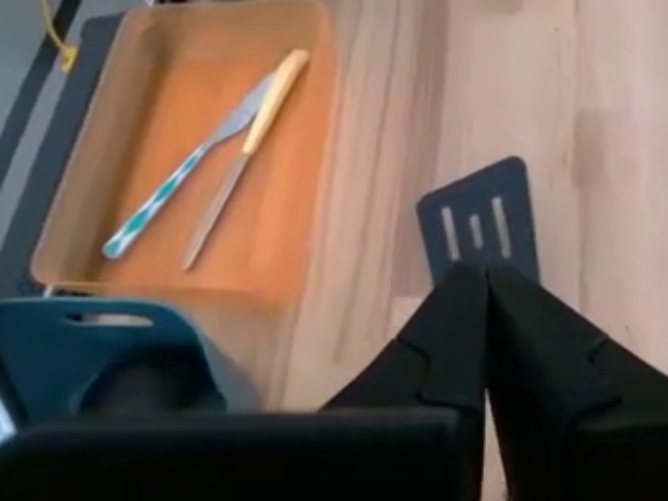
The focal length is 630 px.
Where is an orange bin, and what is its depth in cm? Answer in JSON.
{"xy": [195, 51], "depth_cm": 59.0}
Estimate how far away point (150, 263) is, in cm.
50.8
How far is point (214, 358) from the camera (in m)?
0.357
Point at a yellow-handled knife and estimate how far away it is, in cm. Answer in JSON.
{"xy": [294, 63], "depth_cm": 56.2}
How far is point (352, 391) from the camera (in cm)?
6.4
